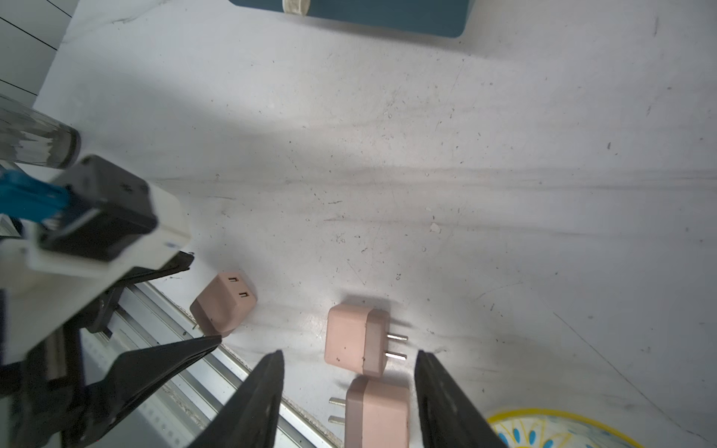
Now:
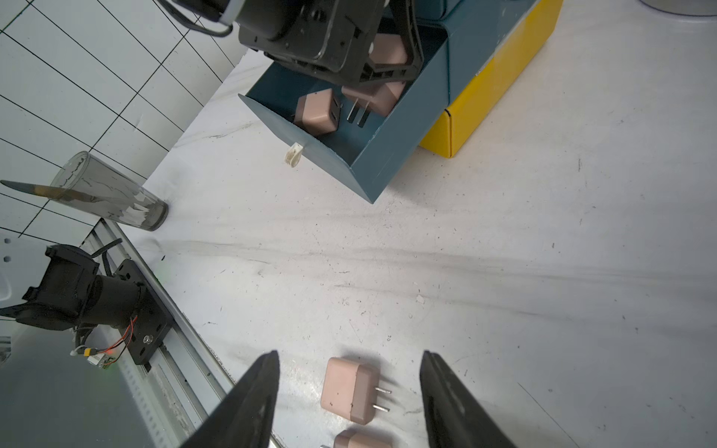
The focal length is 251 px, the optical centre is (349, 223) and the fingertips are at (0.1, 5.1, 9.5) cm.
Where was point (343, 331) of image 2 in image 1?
[341, 274]
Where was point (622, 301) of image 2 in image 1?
[689, 210]
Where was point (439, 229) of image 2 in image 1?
[458, 135]
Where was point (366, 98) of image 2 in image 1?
out of view
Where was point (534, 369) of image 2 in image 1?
[573, 296]
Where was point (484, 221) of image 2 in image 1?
[518, 120]
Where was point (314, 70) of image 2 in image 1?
out of view
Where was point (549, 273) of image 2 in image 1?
[601, 182]
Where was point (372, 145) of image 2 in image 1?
out of view
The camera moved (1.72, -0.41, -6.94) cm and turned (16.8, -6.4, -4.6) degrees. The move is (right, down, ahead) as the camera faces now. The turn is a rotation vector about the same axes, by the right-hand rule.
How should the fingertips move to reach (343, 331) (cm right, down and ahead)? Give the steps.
Same point in image 1: (341, 274)
Lens distortion: small, but non-square pixels can throw off triangulation
Depth ≈ 27.1 cm
Right of the camera ≈ -0.6 cm
Down from the camera ≈ 10.9 cm
Offset = (right, down, depth) − fingertips = (-0.6, 10.9, 27.1) − (0.1, 5.1, 9.5) = (-0.7, 5.8, 17.6) cm
Between the fingers? no
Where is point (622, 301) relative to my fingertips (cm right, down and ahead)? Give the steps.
Same point in image 1: (689, 210)
Lens distortion: small
Without the rotation = (689, 210) rotated by (-16.8, 6.4, 4.6) degrees = (802, 326)
Shift in x = 802 − 622 = 180 px
Pixels from centre = 802 − 349 = 453 px
Depth = (focal length × move right − pixels from centre × move ahead) / shift = (251 × 1.72 − 453 × (-6.94)) / 180 = (431.72 − (-3143.82)) / 180 = 3575.54 / 180 = 19.9 cm
Right of the camera ≈ 21.8 cm
Down from the camera ≈ 5.8 cm
Offset = (right, down, depth) − fingertips = (21.8, 5.8, 19.9) − (0.1, 5.1, 9.5) = (21.7, 0.7, 10.4) cm
Between the fingers? no
